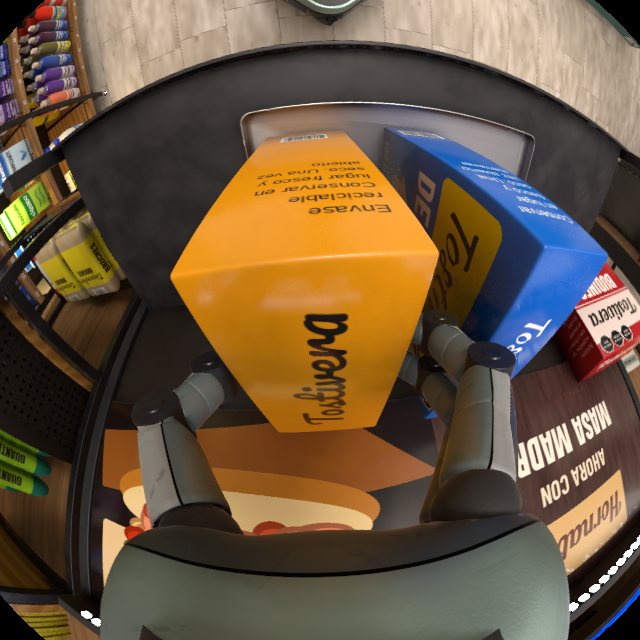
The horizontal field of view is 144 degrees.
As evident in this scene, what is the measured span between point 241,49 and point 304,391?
4.954 feet

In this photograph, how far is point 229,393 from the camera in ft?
0.339

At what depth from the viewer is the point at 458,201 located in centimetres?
9.8

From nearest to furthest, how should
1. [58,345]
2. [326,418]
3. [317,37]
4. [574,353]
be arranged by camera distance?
[326,418] < [574,353] < [58,345] < [317,37]

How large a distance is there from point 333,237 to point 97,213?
34.0 cm

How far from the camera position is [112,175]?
183mm

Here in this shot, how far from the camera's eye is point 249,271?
5.8 centimetres

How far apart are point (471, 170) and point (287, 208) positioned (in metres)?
0.094

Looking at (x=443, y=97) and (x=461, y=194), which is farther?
(x=443, y=97)

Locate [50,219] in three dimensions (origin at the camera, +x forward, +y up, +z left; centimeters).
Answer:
(30.7, 22.8, 61.1)

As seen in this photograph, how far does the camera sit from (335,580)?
0.018 metres

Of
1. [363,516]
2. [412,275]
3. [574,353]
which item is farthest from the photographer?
[574,353]

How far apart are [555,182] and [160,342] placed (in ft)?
1.925

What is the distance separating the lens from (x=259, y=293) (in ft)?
0.210

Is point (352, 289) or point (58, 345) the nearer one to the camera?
point (352, 289)

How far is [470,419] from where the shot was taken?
0.048 metres

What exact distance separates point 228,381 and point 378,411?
0.286 ft

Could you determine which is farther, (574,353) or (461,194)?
(574,353)

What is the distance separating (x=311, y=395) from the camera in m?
0.115

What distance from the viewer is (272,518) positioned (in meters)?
0.170

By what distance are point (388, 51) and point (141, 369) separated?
44.8cm

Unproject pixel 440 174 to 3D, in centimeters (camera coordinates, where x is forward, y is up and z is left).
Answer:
(10.8, 7.7, -6.3)

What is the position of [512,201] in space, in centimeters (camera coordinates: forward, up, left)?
(7.1, 4.6, -7.5)
